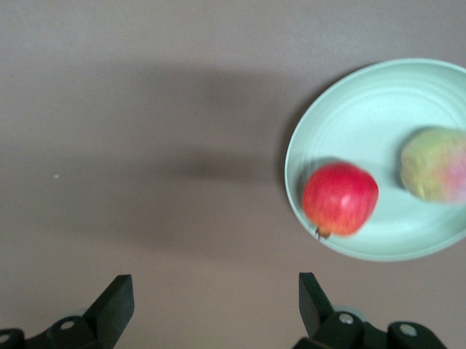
**Is a finger opening of 7 in wide enough for the red fruit near [340, 194]?
a. No
b. Yes**
b. Yes

**Down or up in the picture: which way must the red fruit near [340, 194] go to end up at the plate near [360, 123]?
a. up
b. down**
a. up

